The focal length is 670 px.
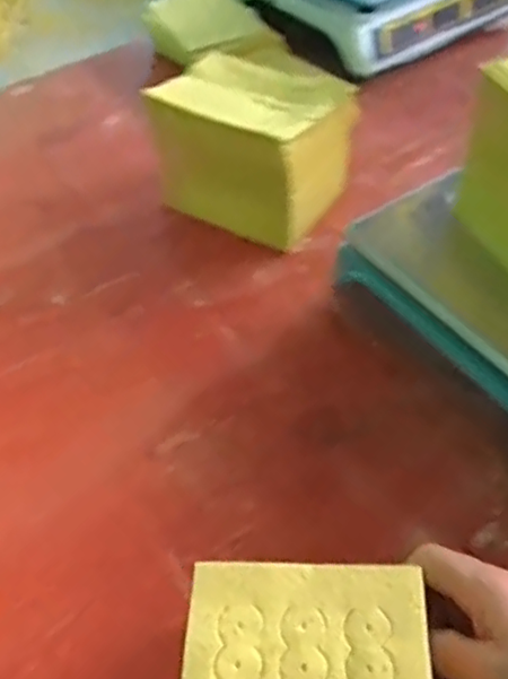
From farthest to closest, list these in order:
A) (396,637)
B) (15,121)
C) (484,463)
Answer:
(15,121), (484,463), (396,637)

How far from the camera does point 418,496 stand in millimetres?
502

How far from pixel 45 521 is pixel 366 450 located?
0.796 feet

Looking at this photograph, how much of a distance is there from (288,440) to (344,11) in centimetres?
52.8

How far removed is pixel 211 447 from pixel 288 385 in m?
0.081

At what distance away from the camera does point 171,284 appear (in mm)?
640

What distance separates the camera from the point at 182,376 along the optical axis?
0.568 meters

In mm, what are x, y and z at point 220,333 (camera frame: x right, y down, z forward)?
(-30, -5, 595)

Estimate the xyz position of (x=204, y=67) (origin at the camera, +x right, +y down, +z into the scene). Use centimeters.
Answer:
(-4.9, -27.2, 65.9)

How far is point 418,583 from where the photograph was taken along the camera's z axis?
0.338 metres

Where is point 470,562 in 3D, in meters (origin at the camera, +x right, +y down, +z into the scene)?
(0.124, 0.127, 0.388)

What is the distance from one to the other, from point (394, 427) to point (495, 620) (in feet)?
0.600

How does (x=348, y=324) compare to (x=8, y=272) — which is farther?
(x=8, y=272)

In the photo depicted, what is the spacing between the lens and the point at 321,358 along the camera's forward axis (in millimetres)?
557

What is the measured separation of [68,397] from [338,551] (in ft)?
0.816

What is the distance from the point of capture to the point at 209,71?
2.156 feet

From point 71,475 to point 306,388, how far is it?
0.195m

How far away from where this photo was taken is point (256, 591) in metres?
0.343

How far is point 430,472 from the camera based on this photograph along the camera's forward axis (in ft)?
1.662

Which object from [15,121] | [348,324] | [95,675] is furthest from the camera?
[15,121]

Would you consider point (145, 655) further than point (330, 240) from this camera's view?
No

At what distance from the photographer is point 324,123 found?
601mm

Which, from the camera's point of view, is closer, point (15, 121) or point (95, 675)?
point (95, 675)
